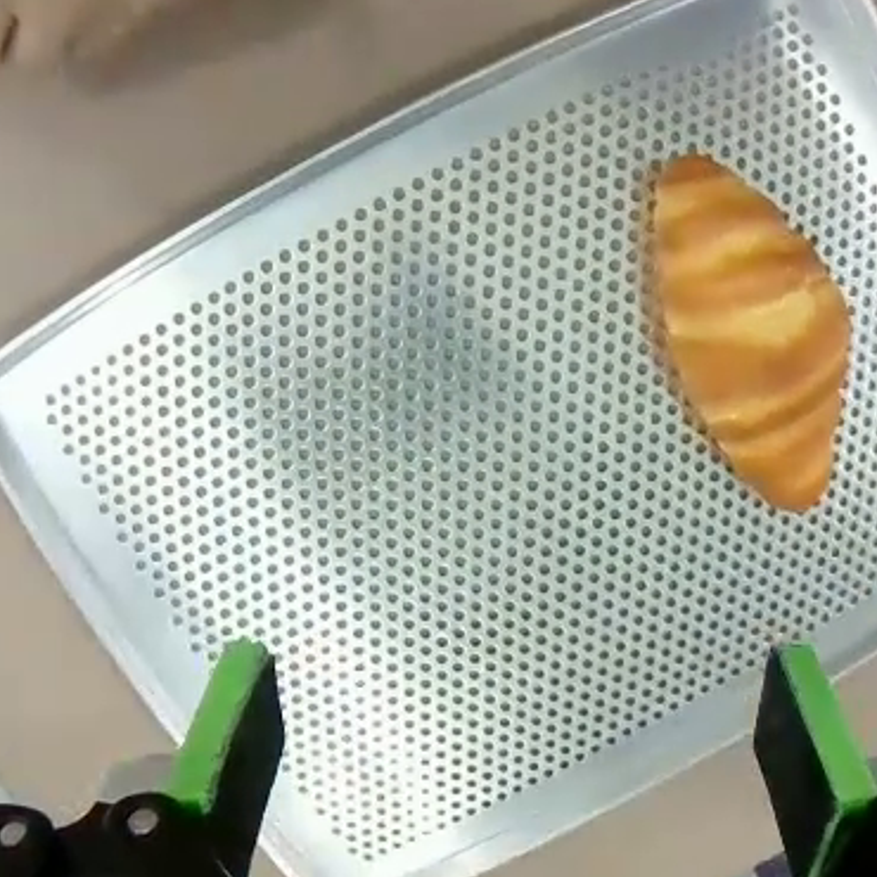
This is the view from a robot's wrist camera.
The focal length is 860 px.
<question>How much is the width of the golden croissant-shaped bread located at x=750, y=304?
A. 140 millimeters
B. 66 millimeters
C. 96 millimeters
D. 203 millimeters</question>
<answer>B.</answer>
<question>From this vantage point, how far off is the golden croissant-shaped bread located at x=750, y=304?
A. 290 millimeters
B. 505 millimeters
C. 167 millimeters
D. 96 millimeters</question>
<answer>A.</answer>
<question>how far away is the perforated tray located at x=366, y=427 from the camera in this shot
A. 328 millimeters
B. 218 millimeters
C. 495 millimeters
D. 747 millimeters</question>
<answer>A.</answer>
